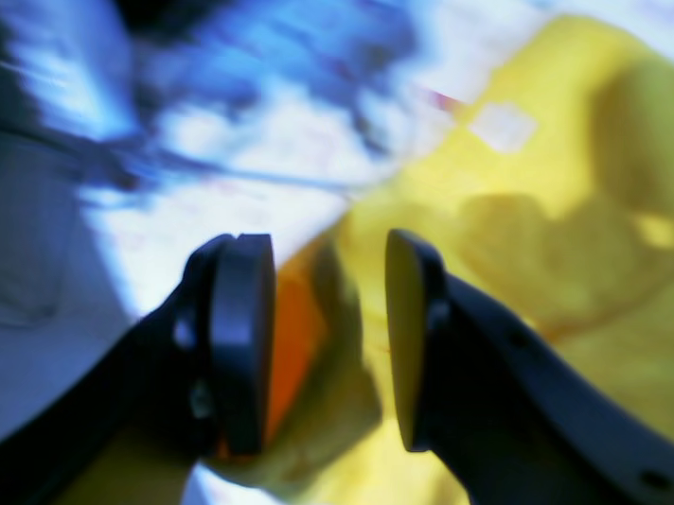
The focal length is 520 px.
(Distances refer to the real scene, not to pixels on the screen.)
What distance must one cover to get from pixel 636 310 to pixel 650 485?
150 millimetres

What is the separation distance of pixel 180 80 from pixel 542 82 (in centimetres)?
16.7

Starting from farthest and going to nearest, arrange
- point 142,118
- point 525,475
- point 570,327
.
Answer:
point 142,118 > point 570,327 > point 525,475

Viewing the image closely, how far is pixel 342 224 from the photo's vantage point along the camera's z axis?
0.233 meters

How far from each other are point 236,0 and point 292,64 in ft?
0.146

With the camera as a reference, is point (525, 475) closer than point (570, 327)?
Yes

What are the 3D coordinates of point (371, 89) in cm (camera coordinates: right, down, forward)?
(1.5, -7.2, 23.3)

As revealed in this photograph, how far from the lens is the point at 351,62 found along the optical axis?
235 millimetres

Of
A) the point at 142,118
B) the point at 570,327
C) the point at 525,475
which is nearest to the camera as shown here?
the point at 525,475

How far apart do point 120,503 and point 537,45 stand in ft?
0.725

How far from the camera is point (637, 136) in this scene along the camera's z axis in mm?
205

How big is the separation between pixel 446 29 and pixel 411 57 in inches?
0.70

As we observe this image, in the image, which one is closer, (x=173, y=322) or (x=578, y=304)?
(x=173, y=322)

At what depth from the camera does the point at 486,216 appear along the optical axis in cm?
21.7

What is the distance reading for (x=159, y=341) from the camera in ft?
0.258

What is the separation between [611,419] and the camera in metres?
0.061

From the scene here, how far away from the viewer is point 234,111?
24.9 cm

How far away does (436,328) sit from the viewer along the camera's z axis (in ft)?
0.278

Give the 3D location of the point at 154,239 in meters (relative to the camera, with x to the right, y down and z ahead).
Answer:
(-0.092, -0.006, 0.259)

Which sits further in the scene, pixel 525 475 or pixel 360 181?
pixel 360 181

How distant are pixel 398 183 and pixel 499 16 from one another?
79 millimetres

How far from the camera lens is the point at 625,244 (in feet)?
0.647

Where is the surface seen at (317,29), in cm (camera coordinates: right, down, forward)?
(-0.9, -10.1, 24.0)
